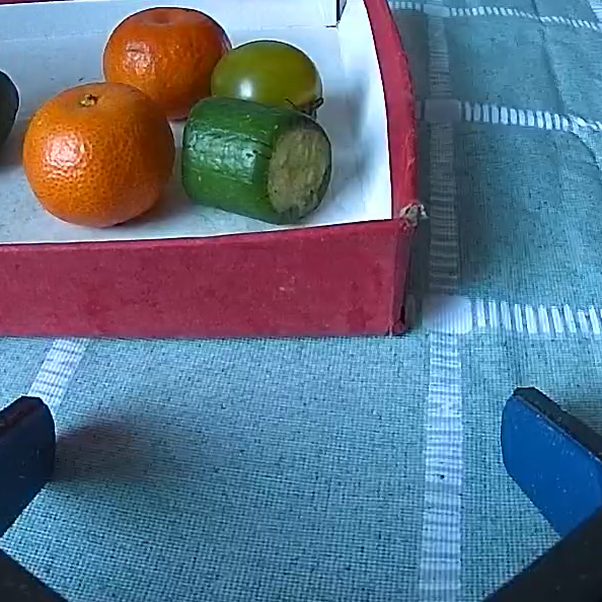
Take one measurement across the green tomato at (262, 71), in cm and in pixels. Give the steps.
Real size ≈ 3.3 cm
Opposite edges: (218, 63), (321, 82)
Apparent size = √((321 - 218)² + (82 - 63)²) = 105 px
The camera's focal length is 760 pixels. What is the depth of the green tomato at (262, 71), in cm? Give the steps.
Depth = focal length × real size / apparent size = 760 × 3.3 / 105 = 23.9 cm
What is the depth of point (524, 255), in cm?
20.0
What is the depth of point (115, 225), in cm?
20.3
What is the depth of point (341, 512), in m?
0.139
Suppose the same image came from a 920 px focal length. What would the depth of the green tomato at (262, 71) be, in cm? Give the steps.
Depth = focal length × real size / apparent size = 920 × 3.3 / 105 = 28.9 cm
